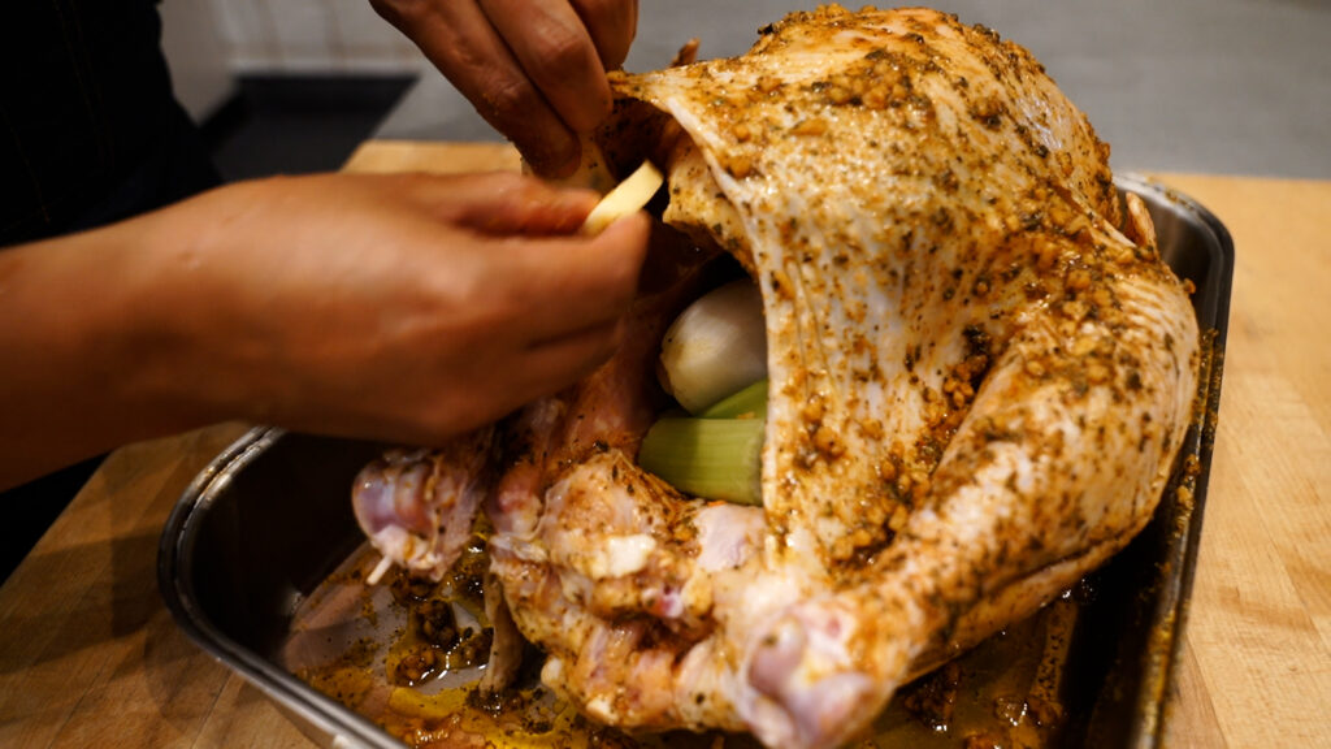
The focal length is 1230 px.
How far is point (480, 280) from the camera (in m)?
0.256
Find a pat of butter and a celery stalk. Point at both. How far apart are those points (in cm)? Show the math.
Pat of butter: at (624, 199), depth ≈ 32.1 cm
Celery stalk: at (707, 457), depth ≈ 33.4 cm
Gap across the image ≈ 7.1 cm
Depth gap = 33.4 − 32.1 = 1.3 cm
Straight-line distance = √(gap across the image² + depth gap²) = √(7.1² + 1.3²) = 7.2 cm
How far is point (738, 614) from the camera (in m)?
0.284
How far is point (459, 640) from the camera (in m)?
0.372
